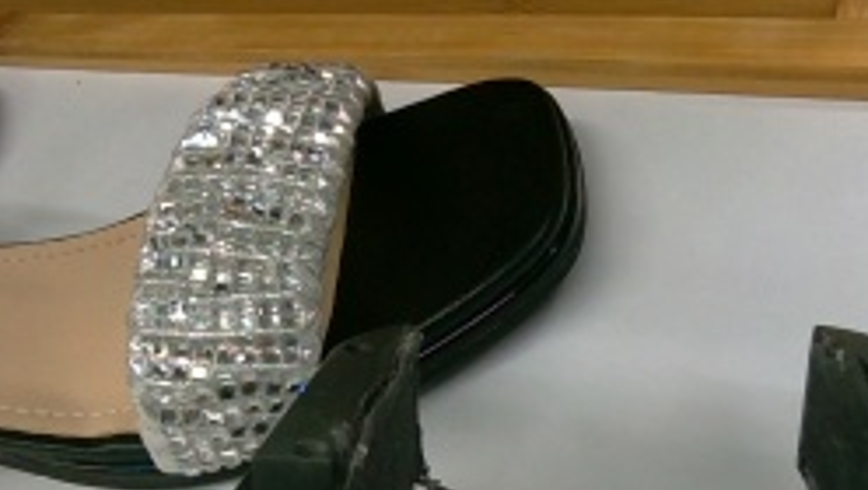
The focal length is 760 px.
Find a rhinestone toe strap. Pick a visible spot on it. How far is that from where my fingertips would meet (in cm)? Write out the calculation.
Where the fingertips would meet: at (605, 376), depth ≈ 11.2 cm
Rhinestone toe strap: at (229, 288), depth ≈ 12.5 cm
Ahead = object depth - fingertip depth = 12.5 - 11.2 = 1.3 cm
Right of the fingertips ≈ -6.1 cm
Down from the fingertips ≈ -1.4 cm
Straight-line distance = sqrt(ahead^2 + right^2 + down^2) = sqrt(1.3^2 + (-6.1)^2 + (-1.4)^2) = 6.4 cm
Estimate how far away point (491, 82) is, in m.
0.186
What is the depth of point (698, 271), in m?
0.165
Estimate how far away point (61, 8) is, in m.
0.292
